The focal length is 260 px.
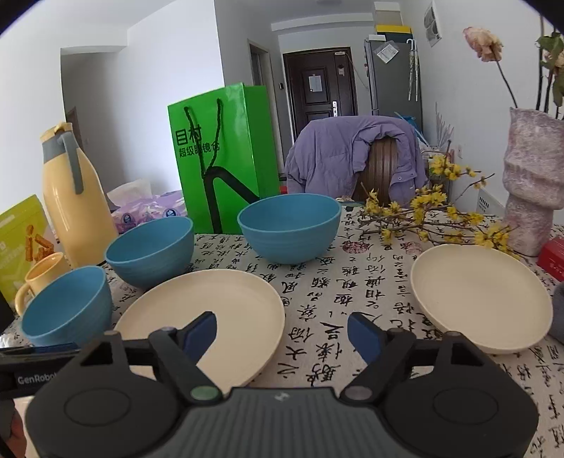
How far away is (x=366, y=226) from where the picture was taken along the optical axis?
1.497 ft

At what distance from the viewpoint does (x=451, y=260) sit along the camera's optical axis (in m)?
0.306

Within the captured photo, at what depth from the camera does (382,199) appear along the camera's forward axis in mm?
965

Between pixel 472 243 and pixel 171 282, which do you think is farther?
pixel 472 243

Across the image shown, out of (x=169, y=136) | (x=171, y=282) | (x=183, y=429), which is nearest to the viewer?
(x=183, y=429)

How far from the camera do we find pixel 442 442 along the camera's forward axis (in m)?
0.035

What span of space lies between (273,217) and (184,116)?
253 millimetres

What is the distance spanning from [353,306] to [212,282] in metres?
0.177

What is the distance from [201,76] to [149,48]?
0.957 meters

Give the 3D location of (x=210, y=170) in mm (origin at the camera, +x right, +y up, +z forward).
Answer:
(-129, 151, 443)

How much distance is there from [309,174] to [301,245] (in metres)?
0.787

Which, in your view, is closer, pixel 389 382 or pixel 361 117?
pixel 389 382

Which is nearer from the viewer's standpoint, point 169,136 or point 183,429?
point 183,429

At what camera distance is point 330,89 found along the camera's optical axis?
383.5cm

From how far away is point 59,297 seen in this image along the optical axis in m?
0.280

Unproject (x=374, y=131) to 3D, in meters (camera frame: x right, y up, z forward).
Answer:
(0.355, 0.481, 0.896)

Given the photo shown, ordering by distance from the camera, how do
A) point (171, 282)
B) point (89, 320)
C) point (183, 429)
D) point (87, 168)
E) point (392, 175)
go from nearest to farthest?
point (183, 429)
point (89, 320)
point (171, 282)
point (87, 168)
point (392, 175)

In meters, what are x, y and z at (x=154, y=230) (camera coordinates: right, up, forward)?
(-0.223, 0.043, 0.419)

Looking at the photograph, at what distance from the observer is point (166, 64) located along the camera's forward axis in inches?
85.94

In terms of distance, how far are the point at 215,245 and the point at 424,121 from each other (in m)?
2.657

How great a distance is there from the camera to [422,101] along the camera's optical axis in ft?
6.947

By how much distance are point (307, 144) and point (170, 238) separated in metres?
0.788

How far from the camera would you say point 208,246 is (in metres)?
0.463
